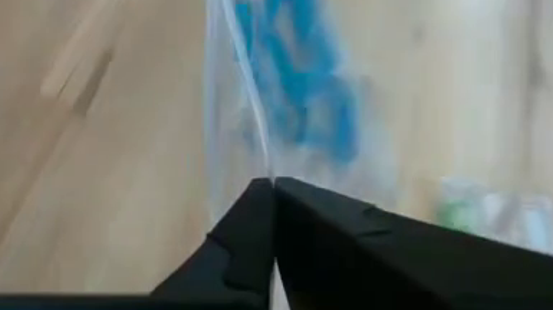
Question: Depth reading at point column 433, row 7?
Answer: 31.4 centimetres

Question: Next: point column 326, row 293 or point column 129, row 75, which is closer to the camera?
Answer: point column 326, row 293

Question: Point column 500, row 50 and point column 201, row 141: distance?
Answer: 27.9 centimetres

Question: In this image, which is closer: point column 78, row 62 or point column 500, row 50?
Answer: point column 78, row 62

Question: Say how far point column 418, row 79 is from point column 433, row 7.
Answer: 5.9 centimetres

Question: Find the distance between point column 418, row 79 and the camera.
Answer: 29.1 centimetres

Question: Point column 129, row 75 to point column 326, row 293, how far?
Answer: 12.6 centimetres

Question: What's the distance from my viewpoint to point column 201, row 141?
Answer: 18.6 centimetres

